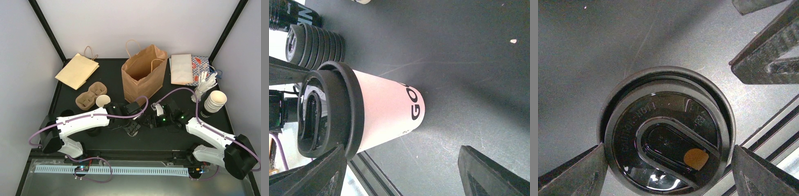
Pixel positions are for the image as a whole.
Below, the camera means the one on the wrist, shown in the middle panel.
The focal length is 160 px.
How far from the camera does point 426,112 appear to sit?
0.650 feet

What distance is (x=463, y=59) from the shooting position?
168 mm

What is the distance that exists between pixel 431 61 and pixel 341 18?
256mm

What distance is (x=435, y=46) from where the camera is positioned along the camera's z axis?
190mm

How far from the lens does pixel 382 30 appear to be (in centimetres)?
25.4

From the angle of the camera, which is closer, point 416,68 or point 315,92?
point 315,92

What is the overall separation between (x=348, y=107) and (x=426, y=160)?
5.12 inches

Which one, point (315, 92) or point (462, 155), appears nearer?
point (462, 155)

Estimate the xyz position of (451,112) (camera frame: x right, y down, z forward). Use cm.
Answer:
(5.9, 1.5, 17.7)

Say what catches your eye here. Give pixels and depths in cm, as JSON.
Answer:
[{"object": "takeout coffee", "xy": [387, 110], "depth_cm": 13.7}]

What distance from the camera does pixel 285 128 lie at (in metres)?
0.64

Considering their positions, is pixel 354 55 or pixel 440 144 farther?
pixel 354 55

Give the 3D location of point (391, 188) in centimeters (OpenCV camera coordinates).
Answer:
(-0.9, 13.3, 23.6)

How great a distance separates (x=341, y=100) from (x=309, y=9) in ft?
1.29

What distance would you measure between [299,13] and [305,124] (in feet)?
1.15

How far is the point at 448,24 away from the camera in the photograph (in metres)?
0.18

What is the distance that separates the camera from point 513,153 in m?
0.14

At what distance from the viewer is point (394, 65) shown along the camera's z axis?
9.28 inches
